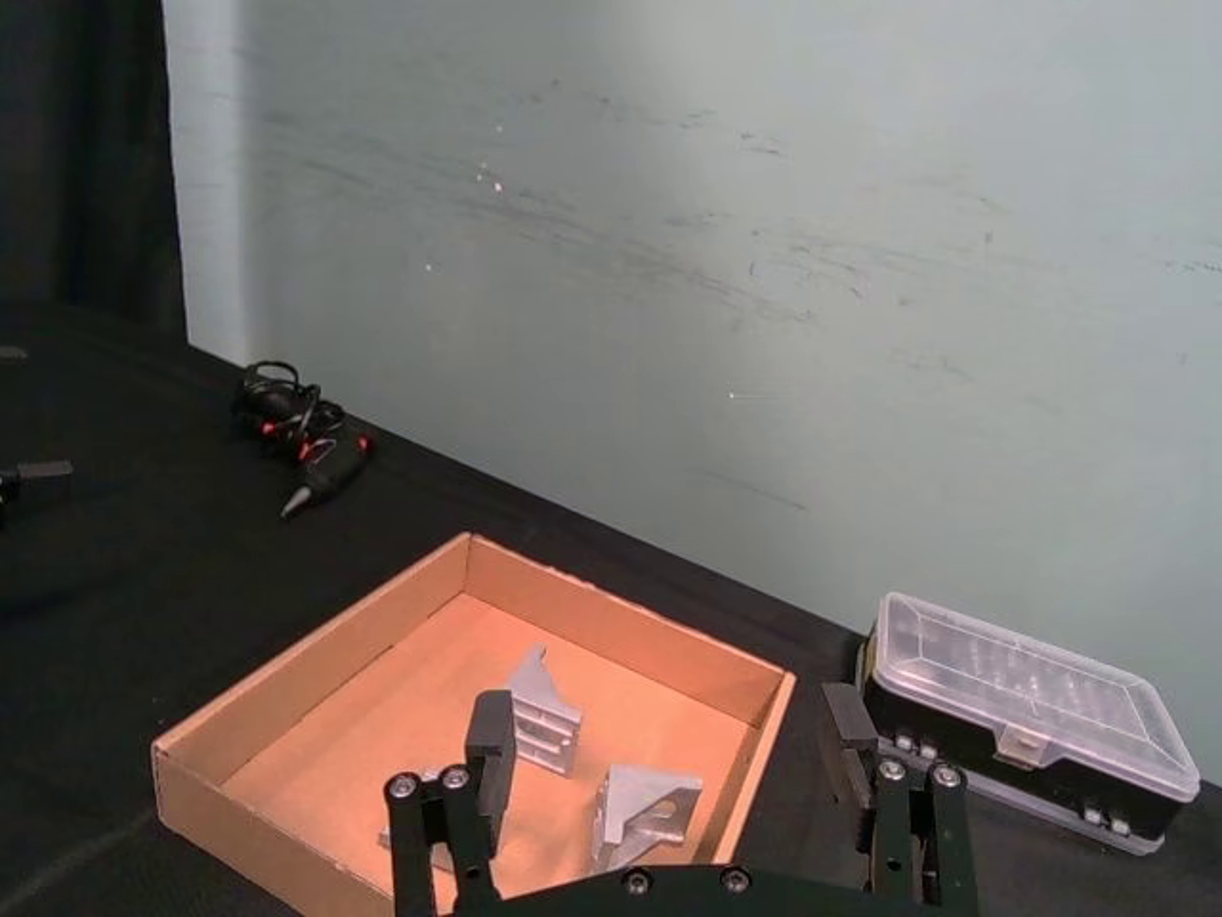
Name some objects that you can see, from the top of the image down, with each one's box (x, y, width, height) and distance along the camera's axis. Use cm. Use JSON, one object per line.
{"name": "black soldering iron", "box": [281, 424, 91, 96], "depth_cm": 52.0}
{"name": "cardboard box", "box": [153, 535, 641, 382], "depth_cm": 31.1}
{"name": "plastic organizer case", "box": [859, 594, 340, 260], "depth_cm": 37.2}

